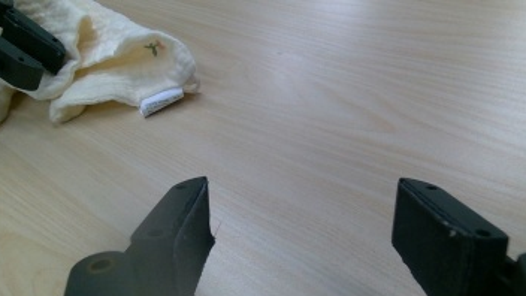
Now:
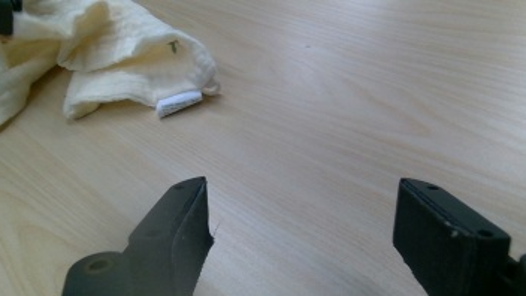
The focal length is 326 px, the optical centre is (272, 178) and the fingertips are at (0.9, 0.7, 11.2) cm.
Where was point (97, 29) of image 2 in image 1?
[81, 37]
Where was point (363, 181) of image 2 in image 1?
[345, 181]
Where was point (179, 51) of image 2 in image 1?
[160, 52]
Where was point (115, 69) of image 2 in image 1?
[98, 72]
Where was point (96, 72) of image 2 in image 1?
[80, 75]
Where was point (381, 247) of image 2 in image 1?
[368, 246]
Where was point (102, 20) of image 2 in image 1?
[85, 30]
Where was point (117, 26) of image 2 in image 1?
[99, 32]
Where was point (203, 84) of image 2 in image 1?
[184, 81]
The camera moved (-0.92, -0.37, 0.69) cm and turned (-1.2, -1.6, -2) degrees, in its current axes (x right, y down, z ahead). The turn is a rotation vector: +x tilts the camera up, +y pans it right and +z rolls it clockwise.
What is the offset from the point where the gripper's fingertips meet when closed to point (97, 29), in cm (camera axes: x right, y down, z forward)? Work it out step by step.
In image 1: (81, 37)
Lens distortion: small
Corrected for the turn = (81, 37) rotated by (1.2, 1.6, 2) degrees = (96, 25)
Disparity in y = 25 − 29 = -4 px, too small to triangulate
Depth ≈ 23.1 cm
Right of the camera ≈ -12.5 cm
Down from the camera ≈ -10.7 cm
Offset = (right, down, depth) − fingertips = (-12.5, -10.7, 23.1) − (0.9, 0.7, 11.2) = (-13.4, -11.4, 11.9) cm
Would the fingertips close on that exact spot? no
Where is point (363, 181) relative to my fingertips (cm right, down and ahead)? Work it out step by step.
In image 1: (345, 181)
Lens distortion: small
Corrected for the turn = (345, 181) rotated by (1.2, 1.6, 2) degrees = (355, 177)
Disparity in x = 355 − 363 = -8 px, too small to triangulate
Depth ≈ 16.2 cm
Right of the camera = (x − centre x) × depth ÷ focal length = (363 − 272) × 16.2 ÷ 326 = 4.5 cm
Down from the camera = (y − centre y) × depth ÷ focal length = (181 − 178) × 16.2 ÷ 326 = 0.1 cm
Offset = (right, down, depth) − fingertips = (4.5, 0.1, 16.2) − (0.9, 0.7, 11.2) = (3.6, -0.6, 5.0) cm
Would the fingertips close on that exact spot? no
